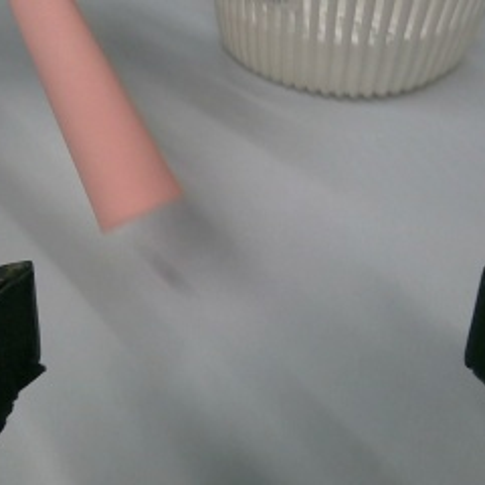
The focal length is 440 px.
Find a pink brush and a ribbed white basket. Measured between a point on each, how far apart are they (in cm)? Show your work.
Pink brush: at (126, 176), depth ≈ 13.1 cm
Ribbed white basket: at (342, 47), depth ≈ 20.5 cm
Gap in the image plane ≈ 11.3 cm
Depth gap = 20.5 − 13.1 = 7.4 cm
Distance = √(gap in the image plane² + depth gap²) = √(11.3² + 7.4²) = 13.5 cm
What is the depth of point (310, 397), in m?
0.13
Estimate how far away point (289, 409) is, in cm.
13.2
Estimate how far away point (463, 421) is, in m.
0.12
